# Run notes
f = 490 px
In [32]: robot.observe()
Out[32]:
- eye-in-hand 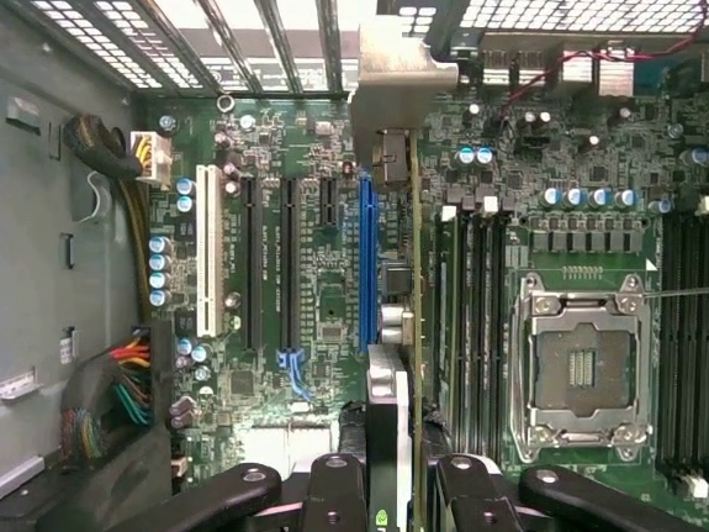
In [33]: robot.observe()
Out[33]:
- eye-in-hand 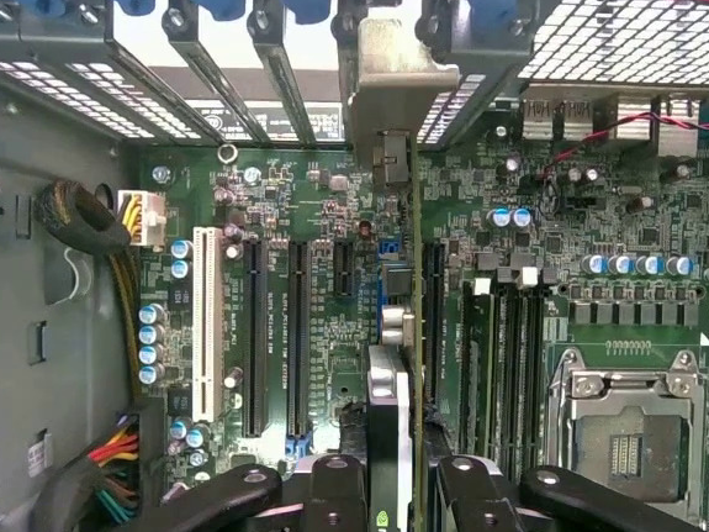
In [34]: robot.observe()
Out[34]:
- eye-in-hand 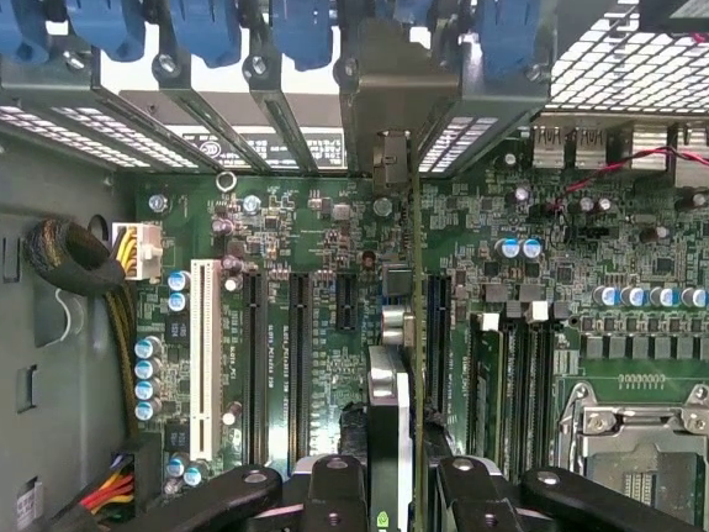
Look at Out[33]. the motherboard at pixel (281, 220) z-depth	23 centimeters
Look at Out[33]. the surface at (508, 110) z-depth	20 centimeters
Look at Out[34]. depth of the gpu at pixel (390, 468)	14 centimeters
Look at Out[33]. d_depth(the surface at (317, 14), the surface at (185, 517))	3 centimeters
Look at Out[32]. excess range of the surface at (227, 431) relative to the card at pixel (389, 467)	13 centimeters
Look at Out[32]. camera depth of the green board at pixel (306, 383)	26 centimeters
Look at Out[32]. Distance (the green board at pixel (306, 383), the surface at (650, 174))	22 centimeters
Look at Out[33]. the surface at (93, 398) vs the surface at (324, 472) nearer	the surface at (324, 472)
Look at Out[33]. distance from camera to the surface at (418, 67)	12 centimeters
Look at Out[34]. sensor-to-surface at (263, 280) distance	22 centimeters
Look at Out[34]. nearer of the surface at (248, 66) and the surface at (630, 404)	the surface at (248, 66)
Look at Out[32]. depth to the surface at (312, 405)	26 centimeters
